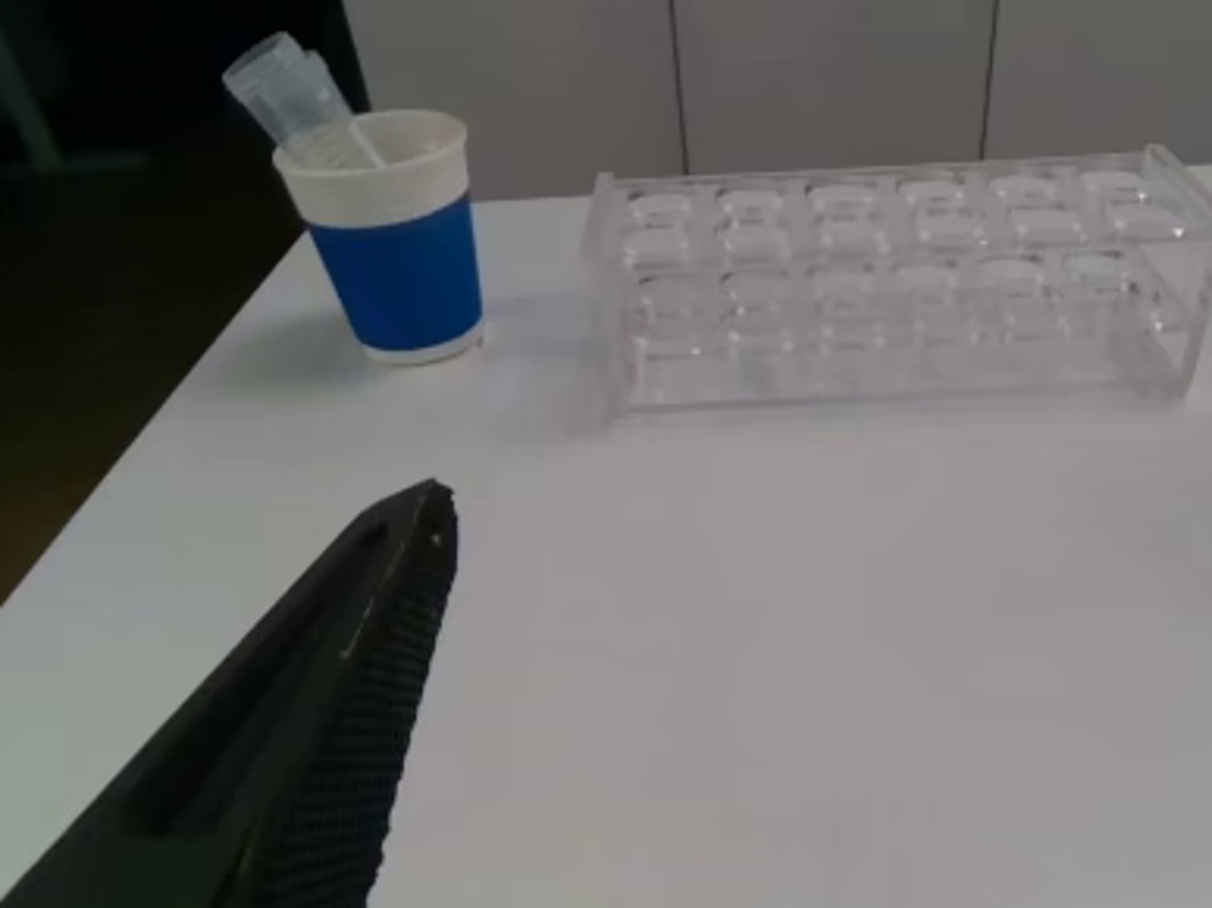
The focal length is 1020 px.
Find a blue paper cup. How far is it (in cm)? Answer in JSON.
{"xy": [383, 214], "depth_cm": 40.7}
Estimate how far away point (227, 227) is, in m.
2.553
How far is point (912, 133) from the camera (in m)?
1.331
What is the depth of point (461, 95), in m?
1.139
